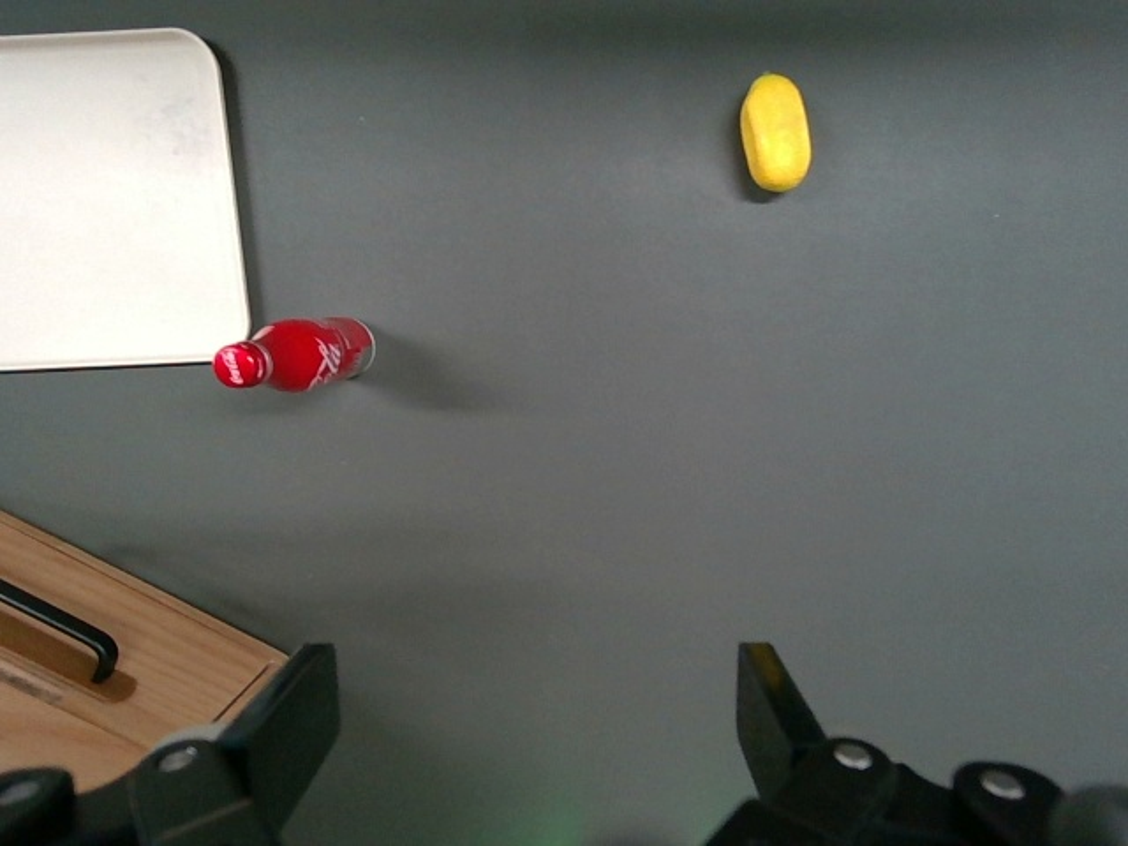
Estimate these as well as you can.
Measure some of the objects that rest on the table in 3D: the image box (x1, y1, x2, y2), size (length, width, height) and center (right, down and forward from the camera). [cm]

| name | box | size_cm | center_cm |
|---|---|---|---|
| red soda bottle | [213, 317, 374, 393] | [5.3, 4.5, 17.9] | [-18.1, -5.4, 49.5] |

